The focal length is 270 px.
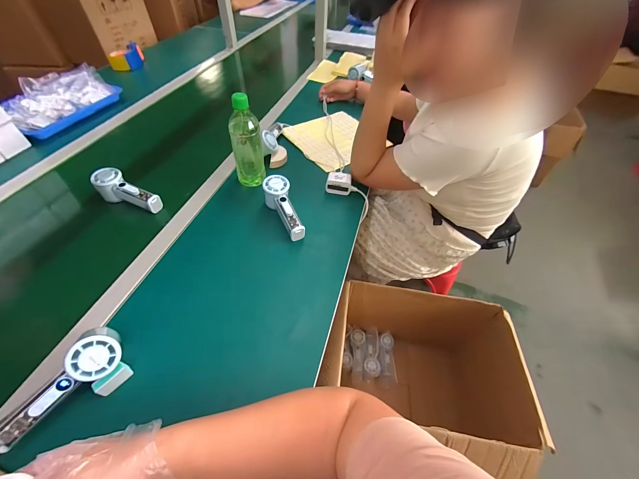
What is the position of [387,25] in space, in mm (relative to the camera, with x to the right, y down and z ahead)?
(110, -347, 445)

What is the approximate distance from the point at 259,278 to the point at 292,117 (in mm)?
563

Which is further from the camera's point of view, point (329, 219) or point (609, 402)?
point (609, 402)

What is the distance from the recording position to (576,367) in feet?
3.653

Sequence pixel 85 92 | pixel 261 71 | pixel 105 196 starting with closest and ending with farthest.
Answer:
1. pixel 105 196
2. pixel 85 92
3. pixel 261 71

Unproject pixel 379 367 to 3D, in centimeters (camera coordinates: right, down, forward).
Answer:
(22.0, 47.1, 100.6)

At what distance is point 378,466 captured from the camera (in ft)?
0.753

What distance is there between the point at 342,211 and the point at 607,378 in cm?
136.4

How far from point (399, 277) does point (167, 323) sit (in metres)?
0.656

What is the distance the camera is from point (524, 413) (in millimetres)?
778

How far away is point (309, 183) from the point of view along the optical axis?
695mm

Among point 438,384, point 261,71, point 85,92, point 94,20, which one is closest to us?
point 85,92

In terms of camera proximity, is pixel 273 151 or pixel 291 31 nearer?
pixel 273 151

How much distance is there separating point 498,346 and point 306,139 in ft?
2.807

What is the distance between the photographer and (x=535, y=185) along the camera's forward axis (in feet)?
5.547

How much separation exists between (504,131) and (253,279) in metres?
0.602

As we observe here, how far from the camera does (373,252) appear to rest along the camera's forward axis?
828 mm

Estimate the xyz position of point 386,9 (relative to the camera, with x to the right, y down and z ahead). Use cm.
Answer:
(10.6, -36.5, 43.6)

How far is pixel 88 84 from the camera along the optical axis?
86.3 cm

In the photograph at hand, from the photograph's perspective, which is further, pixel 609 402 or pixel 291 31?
pixel 291 31

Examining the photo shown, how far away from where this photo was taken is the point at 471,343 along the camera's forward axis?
934 millimetres

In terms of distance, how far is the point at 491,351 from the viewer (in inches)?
34.15

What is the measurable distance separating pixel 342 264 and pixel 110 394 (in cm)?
40.7
